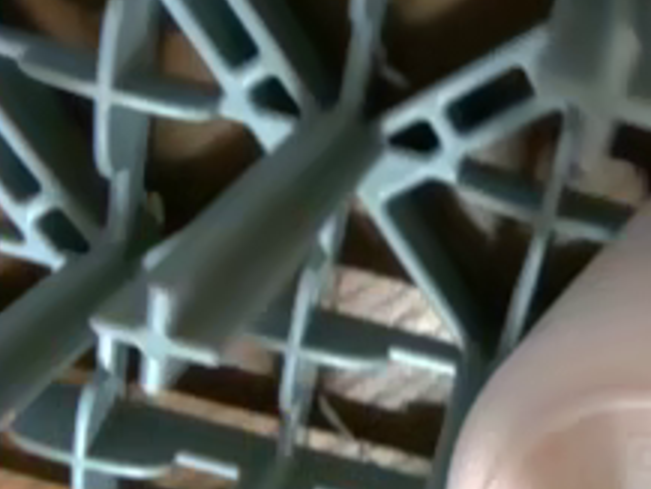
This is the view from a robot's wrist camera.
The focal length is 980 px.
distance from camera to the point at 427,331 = 7.8 inches
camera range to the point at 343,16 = 6.9 inches
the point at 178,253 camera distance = 4.6 inches
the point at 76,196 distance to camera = 7.7 inches
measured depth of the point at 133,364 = 8.5 inches
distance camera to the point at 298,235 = 5.3 inches
